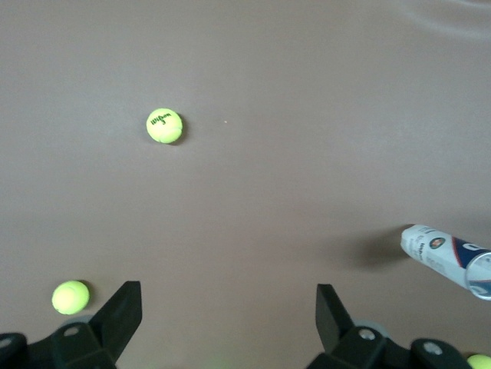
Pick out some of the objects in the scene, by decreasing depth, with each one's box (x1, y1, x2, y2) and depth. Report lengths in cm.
yellow tennis ball: [52, 281, 90, 314], 60.8 cm
yellow tennis ball: [147, 108, 183, 144], 56.8 cm
white cylindrical can: [401, 224, 491, 301], 45.4 cm

